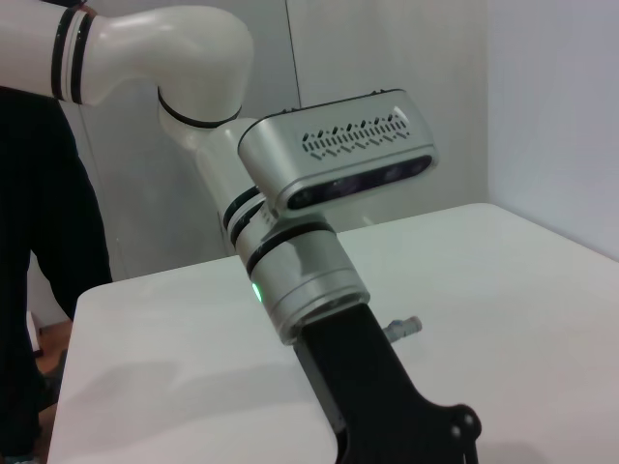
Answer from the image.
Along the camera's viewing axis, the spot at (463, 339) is 54 cm out.
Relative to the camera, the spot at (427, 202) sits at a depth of 138 cm.
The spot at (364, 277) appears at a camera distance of 68 cm.
